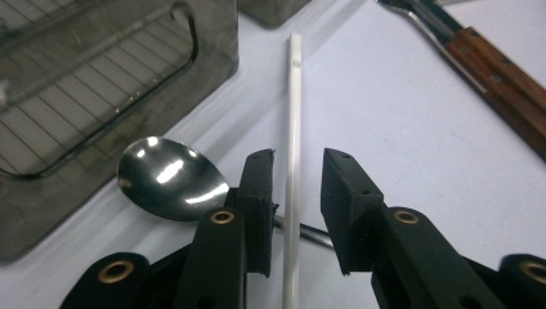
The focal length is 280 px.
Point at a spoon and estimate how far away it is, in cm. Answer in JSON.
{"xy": [171, 182], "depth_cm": 12.2}
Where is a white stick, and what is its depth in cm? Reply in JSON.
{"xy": [290, 282], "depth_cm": 11.1}
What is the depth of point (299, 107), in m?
0.159
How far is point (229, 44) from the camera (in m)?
0.147
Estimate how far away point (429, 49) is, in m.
0.194
